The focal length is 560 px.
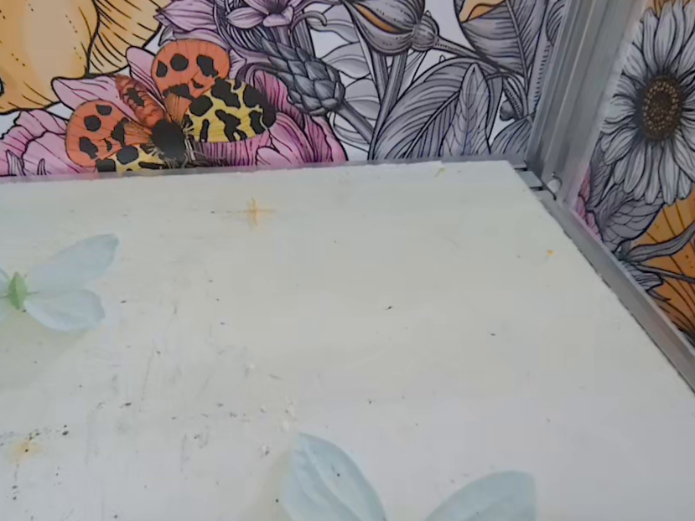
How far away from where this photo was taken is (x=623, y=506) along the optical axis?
224mm

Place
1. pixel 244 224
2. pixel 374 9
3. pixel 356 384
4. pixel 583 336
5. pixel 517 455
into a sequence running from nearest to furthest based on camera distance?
pixel 517 455 → pixel 356 384 → pixel 583 336 → pixel 244 224 → pixel 374 9

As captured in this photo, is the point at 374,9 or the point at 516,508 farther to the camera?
the point at 374,9

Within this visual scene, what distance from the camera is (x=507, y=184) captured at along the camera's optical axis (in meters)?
0.429

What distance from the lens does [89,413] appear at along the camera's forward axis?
0.799 feet

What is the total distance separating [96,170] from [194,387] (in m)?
0.252

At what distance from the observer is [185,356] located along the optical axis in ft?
0.900

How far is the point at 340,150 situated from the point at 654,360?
0.926 feet

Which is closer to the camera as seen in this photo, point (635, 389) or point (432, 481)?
point (432, 481)

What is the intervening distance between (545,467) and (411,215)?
19.1 centimetres

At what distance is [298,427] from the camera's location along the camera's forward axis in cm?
24.5

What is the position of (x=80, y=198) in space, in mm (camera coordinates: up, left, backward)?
(36, 178, -377)

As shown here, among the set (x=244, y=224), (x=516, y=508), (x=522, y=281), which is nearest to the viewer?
(x=516, y=508)

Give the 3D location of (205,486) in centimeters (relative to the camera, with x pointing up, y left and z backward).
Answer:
(-8.7, 5.8, -21.9)

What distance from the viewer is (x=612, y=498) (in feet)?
0.745

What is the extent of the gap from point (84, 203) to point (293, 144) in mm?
167

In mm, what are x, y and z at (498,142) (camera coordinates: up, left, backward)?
(91, -131, -506)

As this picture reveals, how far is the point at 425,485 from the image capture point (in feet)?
0.742

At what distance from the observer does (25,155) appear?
0.426m

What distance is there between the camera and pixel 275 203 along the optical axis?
388 millimetres

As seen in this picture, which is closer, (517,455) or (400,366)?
(517,455)

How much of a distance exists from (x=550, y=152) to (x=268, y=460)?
1.195ft

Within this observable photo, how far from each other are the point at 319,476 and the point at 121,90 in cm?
31.1
